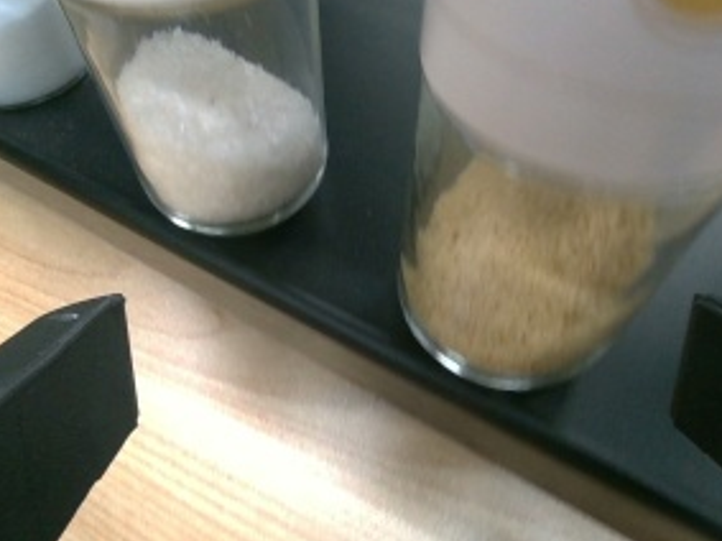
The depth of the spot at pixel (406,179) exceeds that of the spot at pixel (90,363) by five inches.
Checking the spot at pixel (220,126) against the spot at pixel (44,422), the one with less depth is the spot at pixel (44,422).
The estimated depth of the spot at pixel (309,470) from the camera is six inches.
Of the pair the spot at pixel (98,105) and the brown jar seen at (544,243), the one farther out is the spot at pixel (98,105).
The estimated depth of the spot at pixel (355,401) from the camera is six inches.
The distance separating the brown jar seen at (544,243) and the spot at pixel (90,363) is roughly three inches.
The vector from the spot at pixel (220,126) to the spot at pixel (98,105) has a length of four inches.
